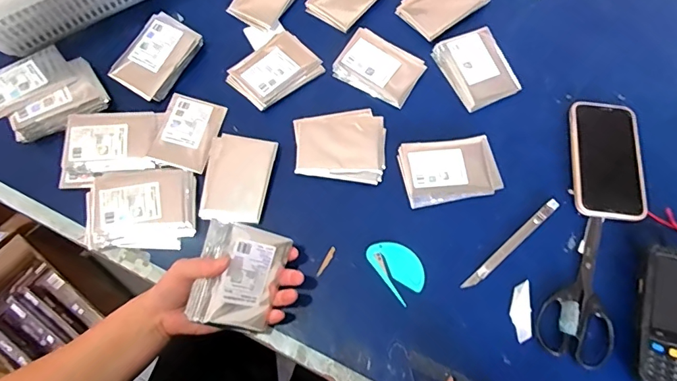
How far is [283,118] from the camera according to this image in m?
0.59

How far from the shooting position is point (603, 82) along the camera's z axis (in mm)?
606

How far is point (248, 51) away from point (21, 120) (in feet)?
0.96

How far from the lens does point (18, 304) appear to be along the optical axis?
1009mm

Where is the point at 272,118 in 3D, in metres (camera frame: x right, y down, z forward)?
(-0.085, -0.093, 0.587)

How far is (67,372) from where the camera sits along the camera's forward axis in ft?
1.47

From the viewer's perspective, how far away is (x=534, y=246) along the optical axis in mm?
524

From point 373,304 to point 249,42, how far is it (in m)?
0.39

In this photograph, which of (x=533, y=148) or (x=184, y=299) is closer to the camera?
(x=184, y=299)

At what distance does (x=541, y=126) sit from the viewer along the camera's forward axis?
0.58 meters

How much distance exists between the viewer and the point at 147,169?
0.55 metres

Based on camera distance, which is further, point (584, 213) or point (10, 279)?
point (10, 279)

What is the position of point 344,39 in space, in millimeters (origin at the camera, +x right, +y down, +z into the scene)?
(8, -209, 629)

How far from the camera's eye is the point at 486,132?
1.905 ft

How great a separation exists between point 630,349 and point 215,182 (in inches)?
19.40

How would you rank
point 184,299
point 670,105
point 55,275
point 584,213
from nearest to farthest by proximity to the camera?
point 184,299 < point 584,213 < point 670,105 < point 55,275

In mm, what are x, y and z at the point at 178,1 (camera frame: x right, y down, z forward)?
(-243, -286, 689)

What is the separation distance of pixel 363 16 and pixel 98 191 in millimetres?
417

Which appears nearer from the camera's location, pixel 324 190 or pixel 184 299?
pixel 184 299

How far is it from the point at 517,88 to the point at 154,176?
0.47m

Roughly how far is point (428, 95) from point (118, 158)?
0.40 metres

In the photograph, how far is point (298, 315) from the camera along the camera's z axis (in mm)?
506

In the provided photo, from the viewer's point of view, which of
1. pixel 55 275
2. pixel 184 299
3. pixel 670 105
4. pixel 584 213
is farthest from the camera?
pixel 55 275
